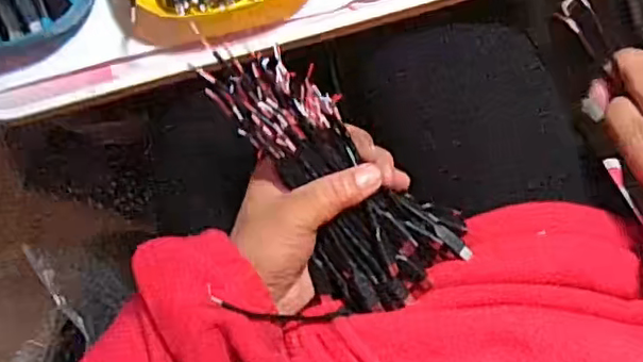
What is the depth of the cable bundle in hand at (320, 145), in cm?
37.5
